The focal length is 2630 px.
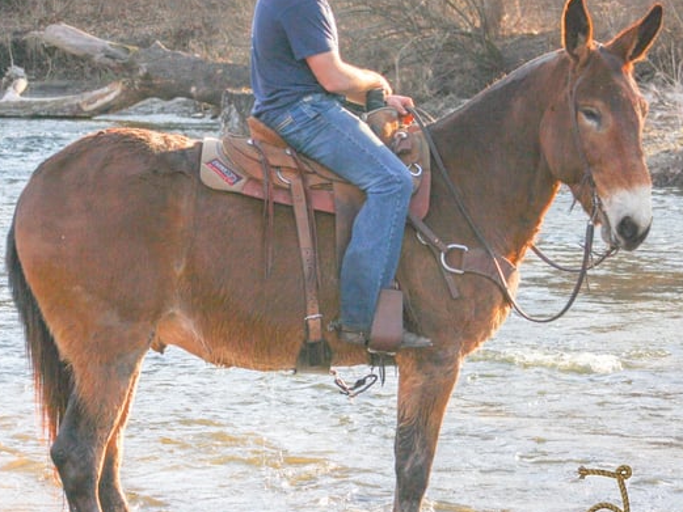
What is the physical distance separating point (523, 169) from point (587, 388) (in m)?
5.84

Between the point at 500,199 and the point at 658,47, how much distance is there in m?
28.1

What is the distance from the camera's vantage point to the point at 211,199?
10.8 metres

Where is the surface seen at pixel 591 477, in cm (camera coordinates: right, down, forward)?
(126, 112, 1325)

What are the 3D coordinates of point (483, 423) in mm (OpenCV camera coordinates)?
(831, 985, 15431)

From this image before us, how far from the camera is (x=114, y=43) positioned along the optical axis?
4129cm

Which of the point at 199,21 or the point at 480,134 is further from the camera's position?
the point at 199,21

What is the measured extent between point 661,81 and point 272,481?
25.9m

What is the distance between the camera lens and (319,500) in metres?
12.8

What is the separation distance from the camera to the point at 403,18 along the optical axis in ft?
133

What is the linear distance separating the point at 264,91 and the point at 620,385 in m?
6.45

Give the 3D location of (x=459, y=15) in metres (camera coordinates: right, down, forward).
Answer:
(1.85, -3.79, 41.32)

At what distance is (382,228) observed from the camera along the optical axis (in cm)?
1053

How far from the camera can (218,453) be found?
14.4m

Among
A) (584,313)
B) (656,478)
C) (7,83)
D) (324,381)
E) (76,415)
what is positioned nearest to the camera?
(76,415)

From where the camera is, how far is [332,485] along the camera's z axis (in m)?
13.3

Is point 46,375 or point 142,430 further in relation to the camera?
point 142,430

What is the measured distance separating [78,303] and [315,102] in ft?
4.20

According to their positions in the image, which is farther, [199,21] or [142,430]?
[199,21]

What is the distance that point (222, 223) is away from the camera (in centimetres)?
1075

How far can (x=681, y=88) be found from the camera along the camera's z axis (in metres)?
35.6

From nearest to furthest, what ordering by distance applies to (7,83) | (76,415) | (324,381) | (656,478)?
(76,415) → (656,478) → (324,381) → (7,83)

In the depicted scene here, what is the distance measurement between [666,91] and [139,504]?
25157 millimetres
